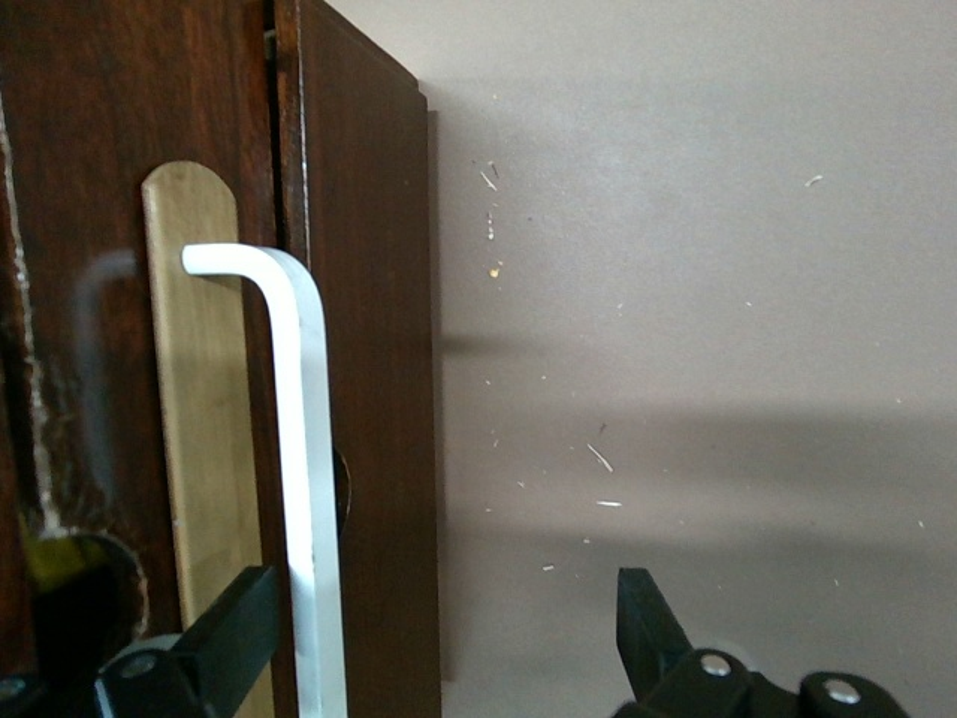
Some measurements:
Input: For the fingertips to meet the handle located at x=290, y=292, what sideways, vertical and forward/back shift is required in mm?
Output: Left by 35 millimeters, up by 82 millimeters, back by 20 millimeters
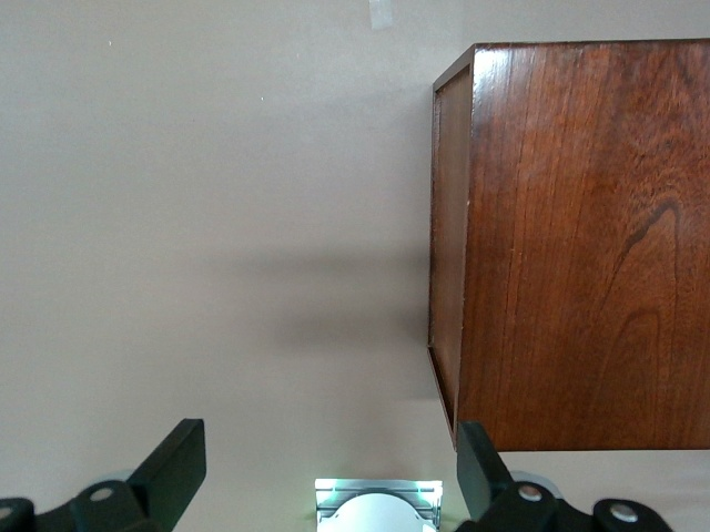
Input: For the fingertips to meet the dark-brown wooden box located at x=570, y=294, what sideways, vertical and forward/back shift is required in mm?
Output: Right by 185 millimeters, up by 26 millimeters, forward by 191 millimeters
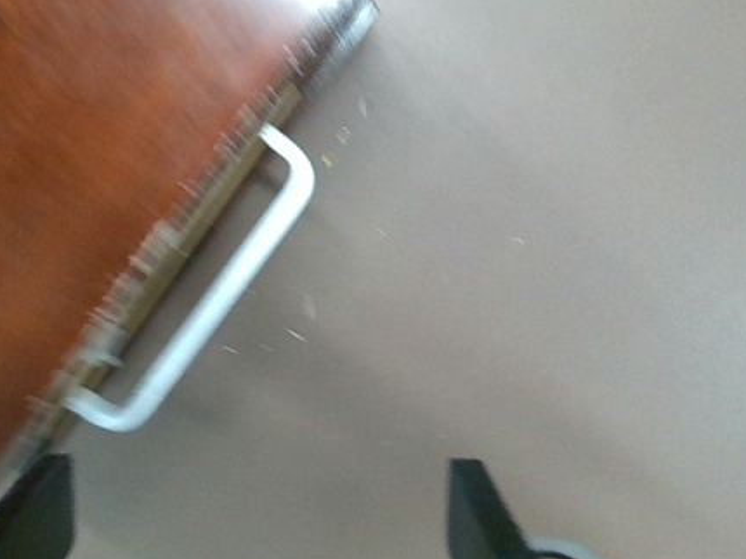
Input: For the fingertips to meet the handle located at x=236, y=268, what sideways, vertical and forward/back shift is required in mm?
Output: Left by 23 millimeters, up by 24 millimeters, forward by 180 millimeters
